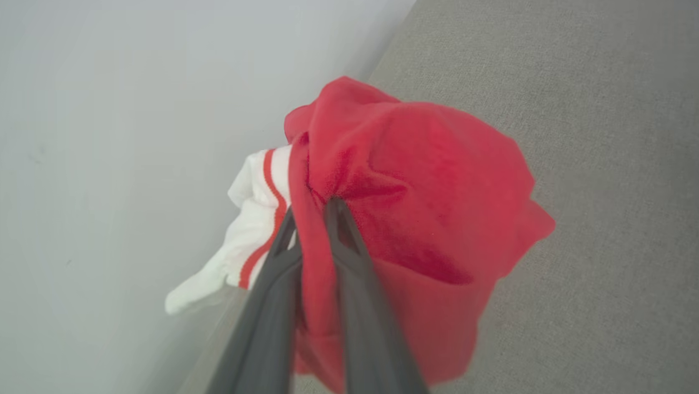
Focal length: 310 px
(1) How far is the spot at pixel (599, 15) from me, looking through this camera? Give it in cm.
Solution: 40.1
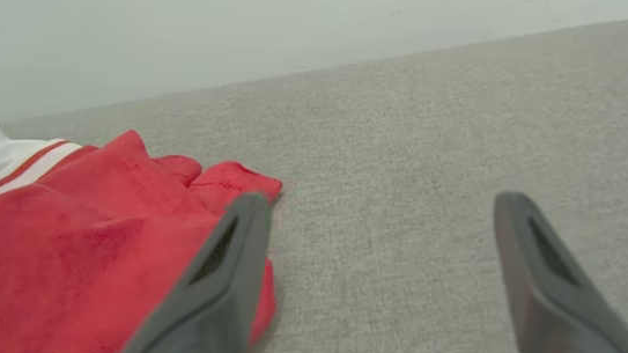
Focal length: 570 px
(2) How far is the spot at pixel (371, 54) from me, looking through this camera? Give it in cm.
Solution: 60.7
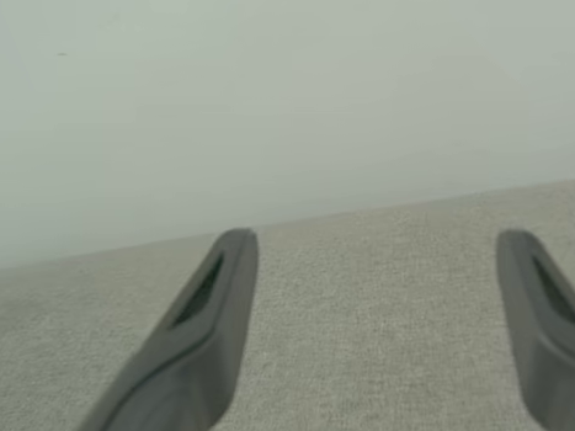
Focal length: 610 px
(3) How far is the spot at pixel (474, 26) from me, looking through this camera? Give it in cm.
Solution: 55.6
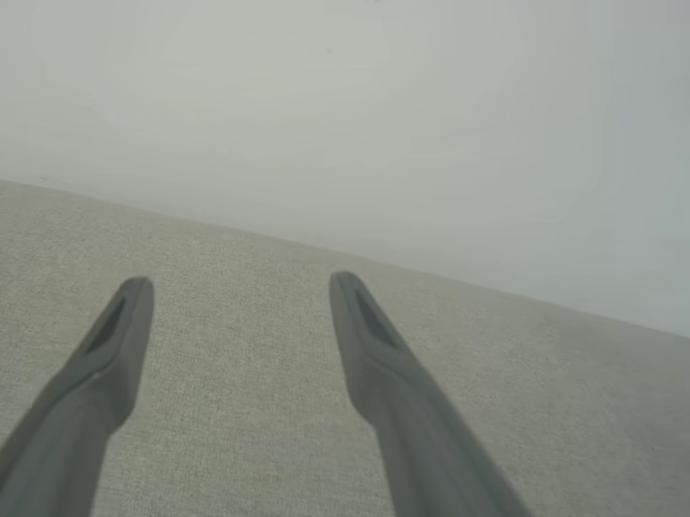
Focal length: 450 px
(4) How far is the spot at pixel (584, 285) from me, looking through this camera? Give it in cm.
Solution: 76.8
